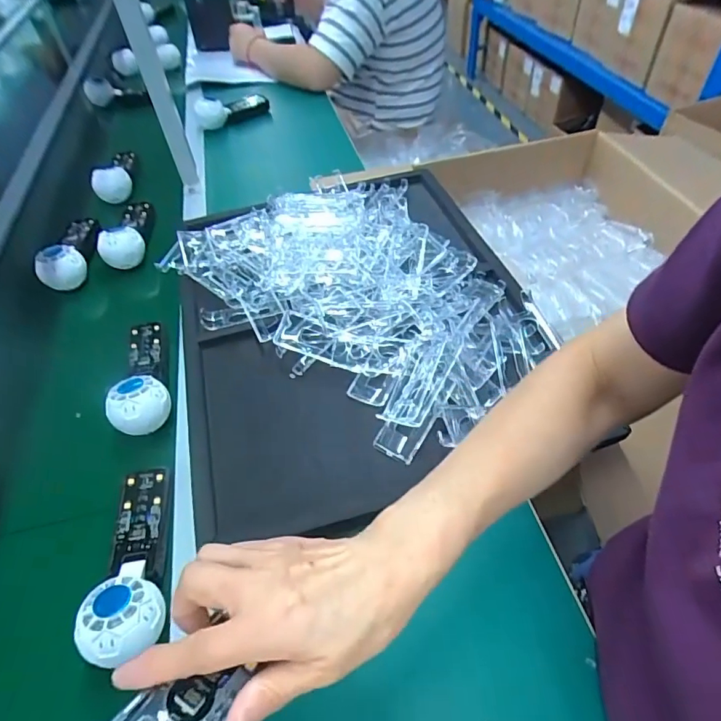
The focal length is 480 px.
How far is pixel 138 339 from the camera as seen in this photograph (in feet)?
2.006

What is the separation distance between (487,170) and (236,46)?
3.389ft

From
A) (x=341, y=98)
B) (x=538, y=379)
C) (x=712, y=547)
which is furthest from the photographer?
(x=341, y=98)

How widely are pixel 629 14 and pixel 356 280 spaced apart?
2.010 m

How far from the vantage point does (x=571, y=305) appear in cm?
76.3

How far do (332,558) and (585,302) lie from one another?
2.173 ft

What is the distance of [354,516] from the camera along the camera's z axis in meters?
0.430

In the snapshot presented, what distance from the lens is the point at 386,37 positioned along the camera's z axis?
122.3 cm

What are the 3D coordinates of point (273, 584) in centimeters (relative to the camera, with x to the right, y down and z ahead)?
(-4.5, 11.5, 24.5)

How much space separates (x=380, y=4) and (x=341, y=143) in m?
0.321

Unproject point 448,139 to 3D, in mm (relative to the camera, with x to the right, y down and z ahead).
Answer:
(265, -666, 1436)

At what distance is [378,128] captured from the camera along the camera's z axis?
1467mm

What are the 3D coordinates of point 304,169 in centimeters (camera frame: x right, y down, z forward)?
(-15.5, -53.1, 132.3)

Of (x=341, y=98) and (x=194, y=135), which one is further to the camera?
(x=341, y=98)

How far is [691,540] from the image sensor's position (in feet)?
0.708

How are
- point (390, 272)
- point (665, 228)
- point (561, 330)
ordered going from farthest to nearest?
point (665, 228), point (561, 330), point (390, 272)

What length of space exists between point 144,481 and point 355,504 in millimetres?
214

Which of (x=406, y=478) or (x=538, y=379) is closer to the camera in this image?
(x=538, y=379)

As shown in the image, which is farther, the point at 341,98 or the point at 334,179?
the point at 341,98

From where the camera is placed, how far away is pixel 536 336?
22.11 inches

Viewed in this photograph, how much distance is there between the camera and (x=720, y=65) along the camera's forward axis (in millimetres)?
1384

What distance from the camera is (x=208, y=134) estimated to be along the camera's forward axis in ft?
3.656

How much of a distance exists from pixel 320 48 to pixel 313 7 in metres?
0.920
